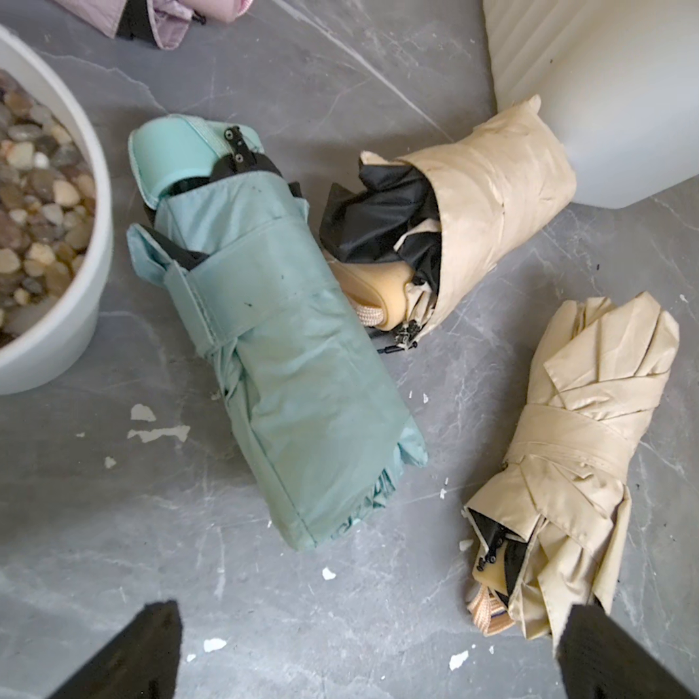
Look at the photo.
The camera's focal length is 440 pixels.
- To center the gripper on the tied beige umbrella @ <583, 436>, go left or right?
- right
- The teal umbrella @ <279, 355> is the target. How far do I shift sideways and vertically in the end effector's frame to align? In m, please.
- left by 0.032 meters, then up by 0.022 meters
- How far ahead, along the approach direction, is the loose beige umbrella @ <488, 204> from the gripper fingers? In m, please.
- approximately 0.154 meters
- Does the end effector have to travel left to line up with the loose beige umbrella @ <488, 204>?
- no
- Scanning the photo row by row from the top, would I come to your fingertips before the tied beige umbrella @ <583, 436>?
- no
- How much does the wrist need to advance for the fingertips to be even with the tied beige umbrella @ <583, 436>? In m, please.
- approximately 0.123 meters
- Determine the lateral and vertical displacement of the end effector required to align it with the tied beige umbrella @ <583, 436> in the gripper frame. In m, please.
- right by 0.110 meters, then down by 0.036 meters
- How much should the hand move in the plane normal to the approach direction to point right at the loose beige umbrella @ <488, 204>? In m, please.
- right by 0.057 meters, then up by 0.064 meters
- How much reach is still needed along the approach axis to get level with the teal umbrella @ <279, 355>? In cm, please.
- approximately 8.8 centimeters
